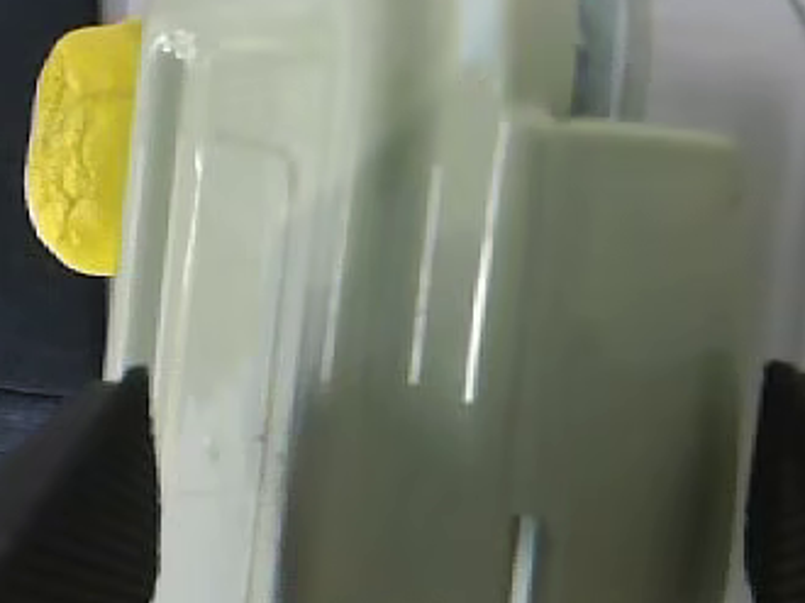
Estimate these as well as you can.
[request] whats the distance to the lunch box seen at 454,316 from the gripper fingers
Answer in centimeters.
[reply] 2
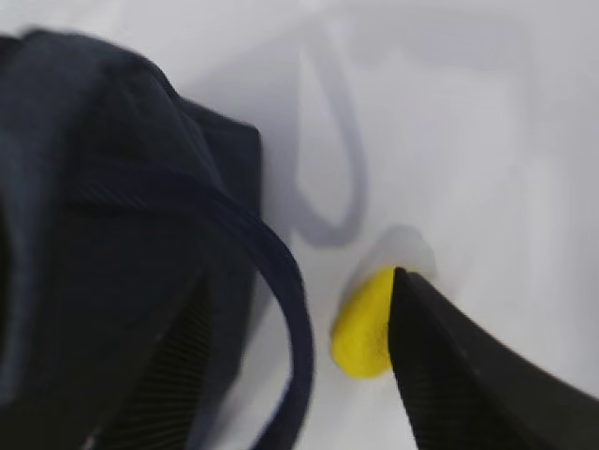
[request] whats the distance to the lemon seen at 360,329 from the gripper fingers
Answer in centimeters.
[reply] 17
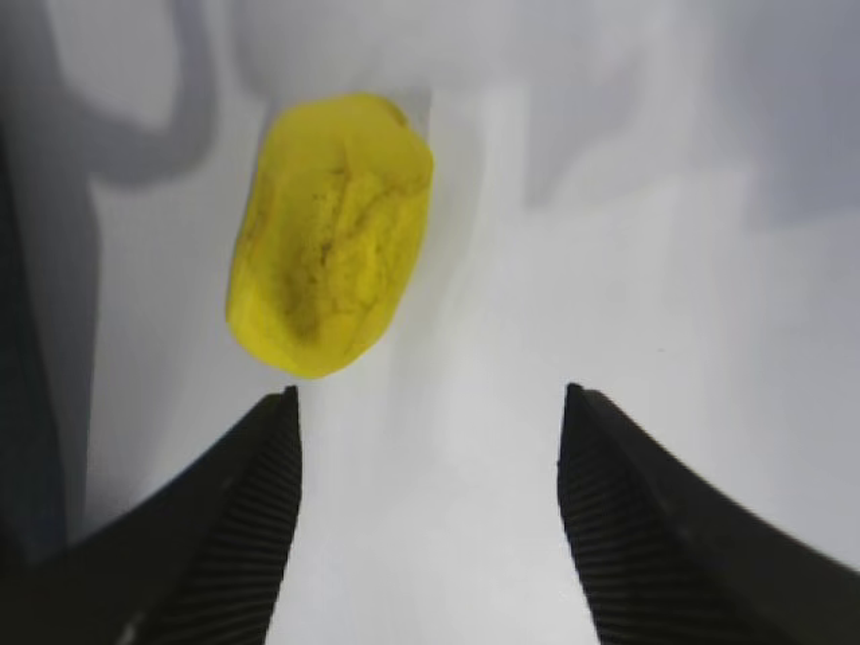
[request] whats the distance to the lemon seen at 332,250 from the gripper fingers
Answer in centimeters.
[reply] 4
